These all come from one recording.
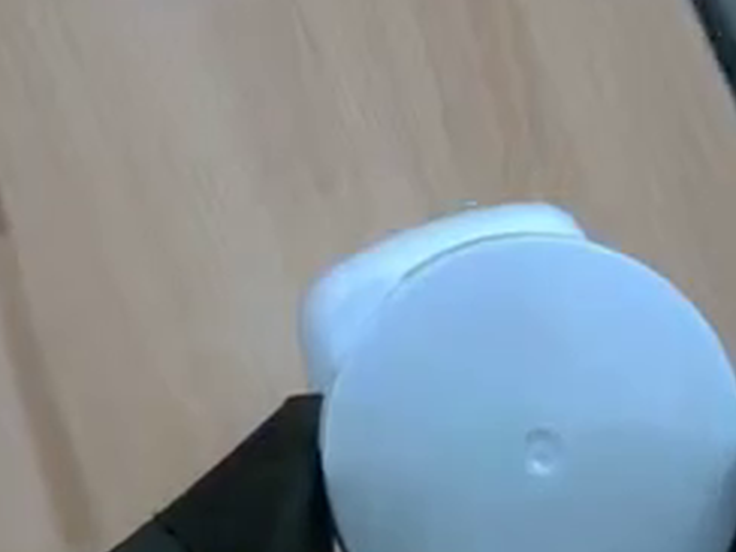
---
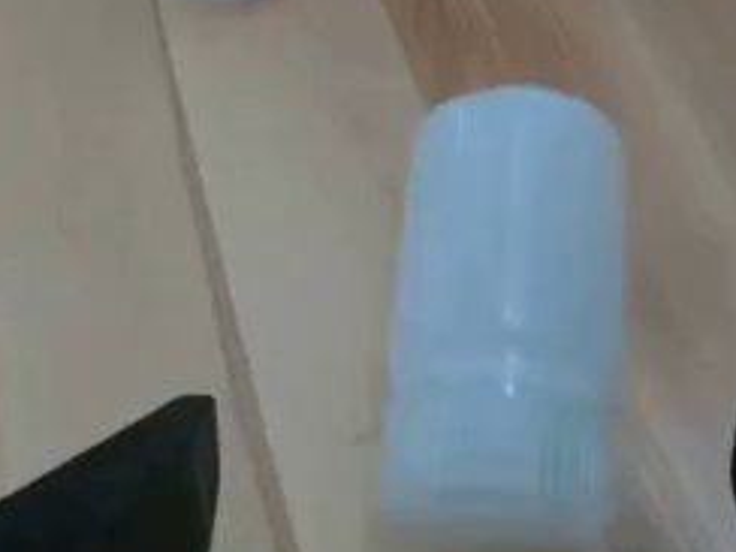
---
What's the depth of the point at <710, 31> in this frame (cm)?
18.3 cm.

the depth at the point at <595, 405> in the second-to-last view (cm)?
9.0 cm.

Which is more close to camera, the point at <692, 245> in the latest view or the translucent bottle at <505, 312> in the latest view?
The translucent bottle at <505, 312> in the latest view.

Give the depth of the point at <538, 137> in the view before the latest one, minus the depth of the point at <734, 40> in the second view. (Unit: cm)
8.0 cm.

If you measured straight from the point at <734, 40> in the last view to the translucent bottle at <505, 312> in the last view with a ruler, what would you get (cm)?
8.5 cm.

